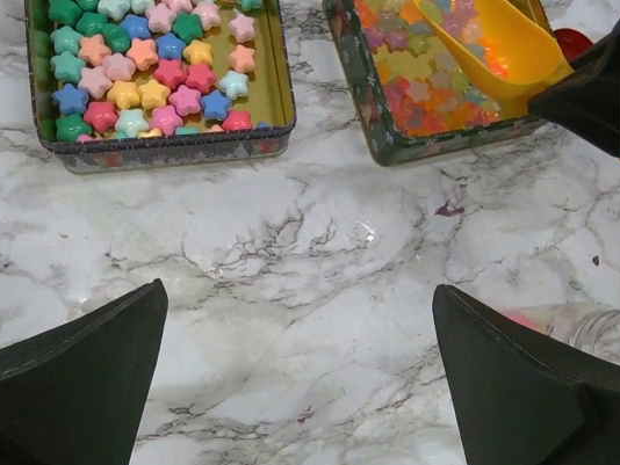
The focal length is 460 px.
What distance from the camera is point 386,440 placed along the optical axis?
1.105 feet

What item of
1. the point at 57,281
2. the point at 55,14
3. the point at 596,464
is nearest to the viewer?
the point at 596,464

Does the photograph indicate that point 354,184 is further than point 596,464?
Yes

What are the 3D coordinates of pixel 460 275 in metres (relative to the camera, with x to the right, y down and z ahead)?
(0.125, 0.036, 0.375)

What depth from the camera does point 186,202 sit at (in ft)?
1.15

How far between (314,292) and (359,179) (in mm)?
102

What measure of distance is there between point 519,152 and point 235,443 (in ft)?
1.13

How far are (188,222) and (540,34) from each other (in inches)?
11.65

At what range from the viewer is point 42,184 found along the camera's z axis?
1.094 ft

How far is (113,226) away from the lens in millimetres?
336

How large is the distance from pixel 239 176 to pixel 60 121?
5.22 inches

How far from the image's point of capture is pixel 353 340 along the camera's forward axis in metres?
0.35

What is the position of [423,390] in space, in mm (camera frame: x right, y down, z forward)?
(88, 123, 350)

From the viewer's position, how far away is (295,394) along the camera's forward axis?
13.10 inches

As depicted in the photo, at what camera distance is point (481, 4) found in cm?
33.7

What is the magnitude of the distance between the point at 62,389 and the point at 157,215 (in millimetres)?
265

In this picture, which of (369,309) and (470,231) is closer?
(369,309)

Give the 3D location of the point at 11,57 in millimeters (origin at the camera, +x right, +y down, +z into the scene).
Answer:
(-228, -134, 349)

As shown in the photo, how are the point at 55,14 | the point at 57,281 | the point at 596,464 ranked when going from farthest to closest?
1. the point at 55,14
2. the point at 57,281
3. the point at 596,464

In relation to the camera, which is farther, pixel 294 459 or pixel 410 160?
pixel 410 160

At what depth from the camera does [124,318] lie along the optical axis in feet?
0.39

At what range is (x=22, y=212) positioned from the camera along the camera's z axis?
0.33 metres

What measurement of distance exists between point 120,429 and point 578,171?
44.1 cm
